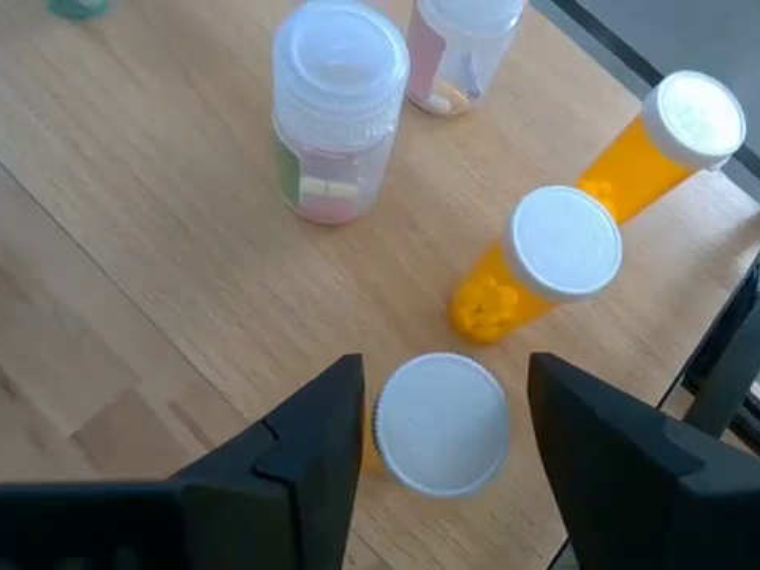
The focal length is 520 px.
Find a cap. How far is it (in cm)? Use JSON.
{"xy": [692, 113], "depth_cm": 13.4}
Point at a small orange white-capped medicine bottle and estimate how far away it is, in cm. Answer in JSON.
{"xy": [551, 262], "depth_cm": 11.1}
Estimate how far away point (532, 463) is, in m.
0.162
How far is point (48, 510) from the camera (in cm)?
3.5
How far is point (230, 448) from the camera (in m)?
0.066
